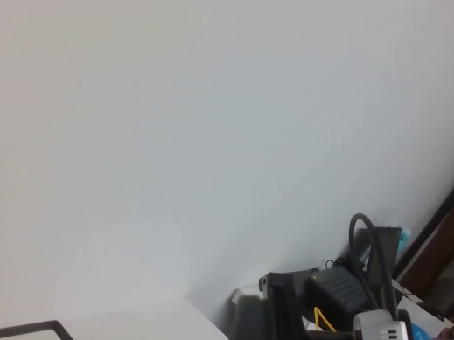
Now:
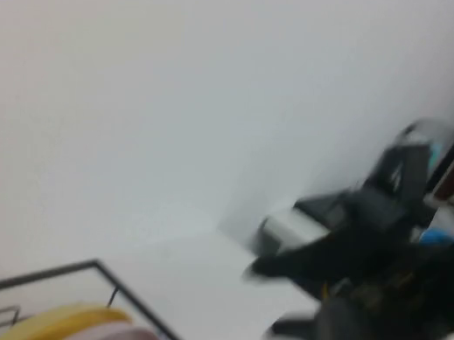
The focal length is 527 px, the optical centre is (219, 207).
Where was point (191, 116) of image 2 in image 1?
[170, 186]
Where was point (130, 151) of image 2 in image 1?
[106, 214]
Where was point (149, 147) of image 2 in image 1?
[125, 212]
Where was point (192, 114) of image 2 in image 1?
[171, 184]
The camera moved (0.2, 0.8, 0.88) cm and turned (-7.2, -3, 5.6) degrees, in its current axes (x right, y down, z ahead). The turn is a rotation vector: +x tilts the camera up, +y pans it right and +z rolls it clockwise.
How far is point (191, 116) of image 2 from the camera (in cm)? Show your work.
Match in image 1: (170, 186)
Lens distortion: small
With the camera's turn undone = (170, 186) rotated by (7.2, 3, -5.6) degrees = (192, 123)
Disparity in y = 123 − 116 = 7 px, too small to triangulate
Depth ≈ 73.1 cm
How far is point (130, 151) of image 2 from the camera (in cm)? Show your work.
Match in image 1: (106, 214)
Lens distortion: small
With the camera's turn undone = (106, 214) rotated by (7.2, 3, -5.6) degrees = (132, 158)
Disparity in y = 158 − 151 = 7 px, too small to triangulate
Depth ≈ 67.9 cm
